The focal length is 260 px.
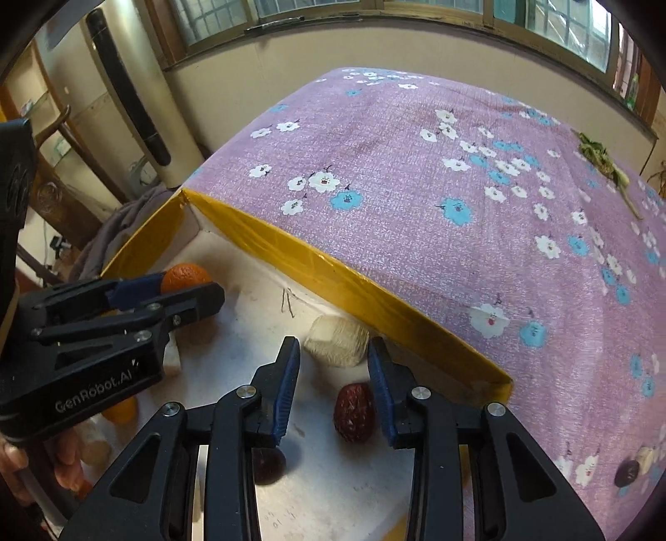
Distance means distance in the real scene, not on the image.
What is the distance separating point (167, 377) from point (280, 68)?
1341 mm

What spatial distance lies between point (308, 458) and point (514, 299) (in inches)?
5.94

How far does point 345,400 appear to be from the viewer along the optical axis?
107 millimetres

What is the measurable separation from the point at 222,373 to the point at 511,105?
1.650 ft

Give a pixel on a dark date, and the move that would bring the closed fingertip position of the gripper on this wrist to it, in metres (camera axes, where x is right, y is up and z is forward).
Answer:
(269, 464), offset (-0.029, -0.048, -0.039)

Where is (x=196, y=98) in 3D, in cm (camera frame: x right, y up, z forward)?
(-87.3, 116.6, 118.8)

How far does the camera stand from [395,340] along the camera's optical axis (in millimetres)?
120

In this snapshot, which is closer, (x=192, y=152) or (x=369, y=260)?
(x=369, y=260)

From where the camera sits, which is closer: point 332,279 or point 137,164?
point 332,279

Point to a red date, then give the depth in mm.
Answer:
(354, 412), 103 mm

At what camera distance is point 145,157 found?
1.29 m

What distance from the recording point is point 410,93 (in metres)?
0.27

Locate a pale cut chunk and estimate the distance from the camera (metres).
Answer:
(337, 341), 0.105 metres

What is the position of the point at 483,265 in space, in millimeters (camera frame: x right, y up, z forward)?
(100, 8, 147)

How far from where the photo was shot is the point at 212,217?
0.15 meters

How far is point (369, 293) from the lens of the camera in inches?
4.25

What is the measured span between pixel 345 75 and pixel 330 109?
166mm

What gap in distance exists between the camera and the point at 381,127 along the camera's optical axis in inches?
9.08

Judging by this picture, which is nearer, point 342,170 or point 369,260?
point 369,260

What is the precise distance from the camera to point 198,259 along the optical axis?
0.558ft
